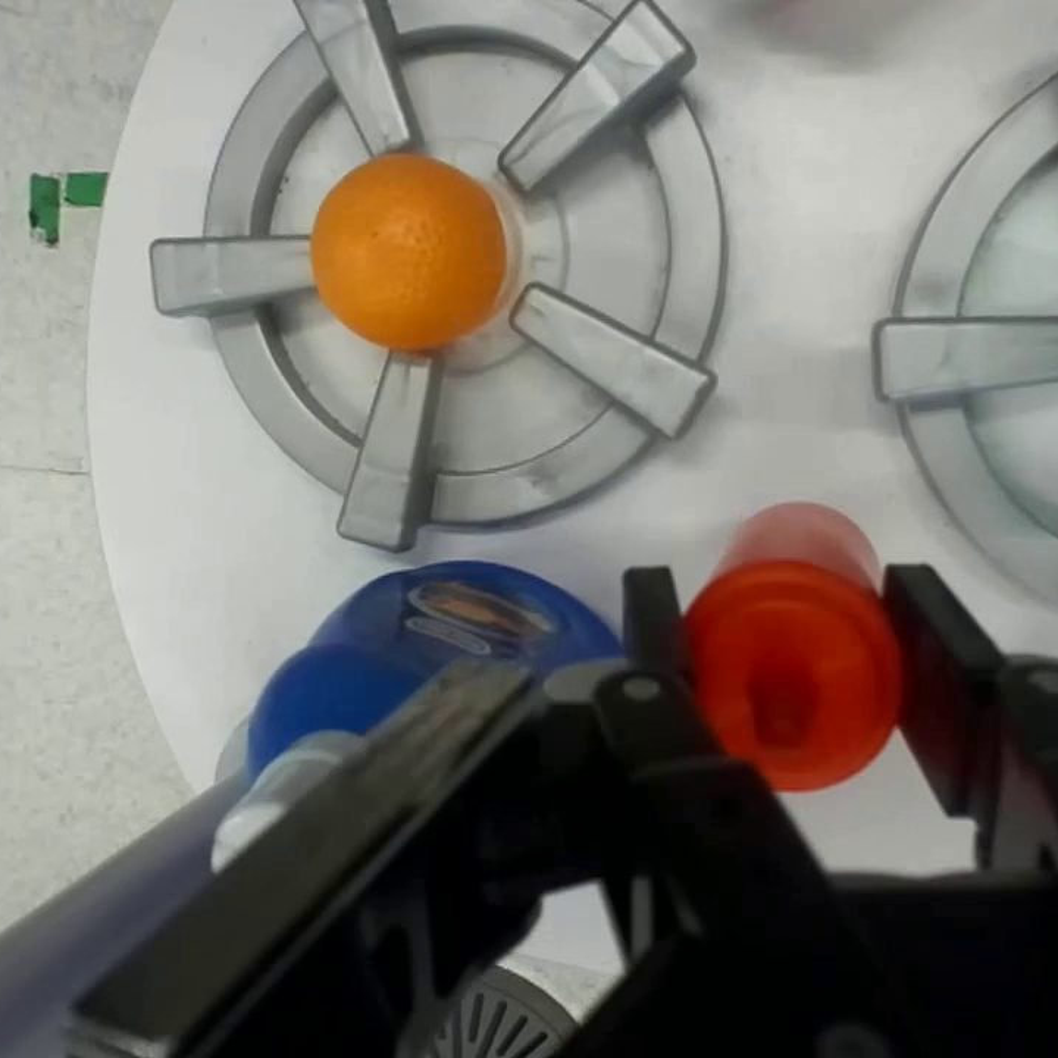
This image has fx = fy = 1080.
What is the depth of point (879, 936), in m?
0.088
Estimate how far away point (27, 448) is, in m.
0.838
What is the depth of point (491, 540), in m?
0.278
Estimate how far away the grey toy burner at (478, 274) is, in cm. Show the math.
Real span ~ 13.8 cm
Endpoints: (153, 274), (723, 274)
Apparent span = 723 - 153 = 570 px
Depth = focal length * real span / apparent span = 1080 * 13.8 / 570 = 26.1 cm
